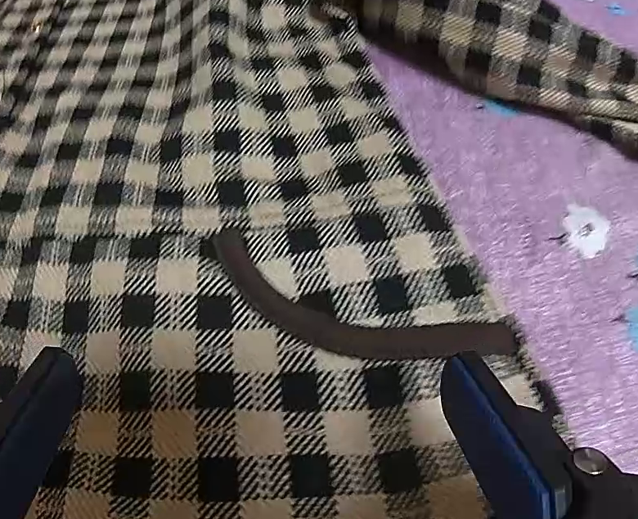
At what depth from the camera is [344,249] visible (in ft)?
0.620

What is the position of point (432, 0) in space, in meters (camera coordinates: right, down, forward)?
(0.064, -0.135, 0.239)

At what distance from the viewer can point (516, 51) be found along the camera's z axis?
232 millimetres

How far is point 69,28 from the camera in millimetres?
296

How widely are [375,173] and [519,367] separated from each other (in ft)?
0.327

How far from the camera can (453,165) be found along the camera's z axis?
8.95 inches

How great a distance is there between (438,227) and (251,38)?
15.7 cm

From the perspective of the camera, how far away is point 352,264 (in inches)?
7.31

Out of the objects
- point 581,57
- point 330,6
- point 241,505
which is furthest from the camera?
point 330,6

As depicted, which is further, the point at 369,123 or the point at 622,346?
the point at 369,123

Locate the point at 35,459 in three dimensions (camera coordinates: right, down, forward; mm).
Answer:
(-54, 41, 83)

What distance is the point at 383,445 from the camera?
0.148 m

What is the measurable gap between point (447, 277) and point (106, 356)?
0.125 m

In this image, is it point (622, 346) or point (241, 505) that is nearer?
point (241, 505)

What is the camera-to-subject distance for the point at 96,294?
17.4 centimetres

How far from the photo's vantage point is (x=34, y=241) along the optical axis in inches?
7.35

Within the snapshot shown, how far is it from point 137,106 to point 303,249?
0.421 ft

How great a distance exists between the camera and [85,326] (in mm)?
166

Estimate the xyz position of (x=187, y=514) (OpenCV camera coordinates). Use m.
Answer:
(-0.036, 0.077, 0.133)

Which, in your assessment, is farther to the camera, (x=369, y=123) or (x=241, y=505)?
(x=369, y=123)

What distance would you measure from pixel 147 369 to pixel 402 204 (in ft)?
0.379

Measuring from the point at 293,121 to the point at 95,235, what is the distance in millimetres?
107

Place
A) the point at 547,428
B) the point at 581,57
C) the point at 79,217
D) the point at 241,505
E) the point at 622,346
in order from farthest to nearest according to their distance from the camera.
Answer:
the point at 581,57 > the point at 79,217 > the point at 622,346 > the point at 241,505 > the point at 547,428
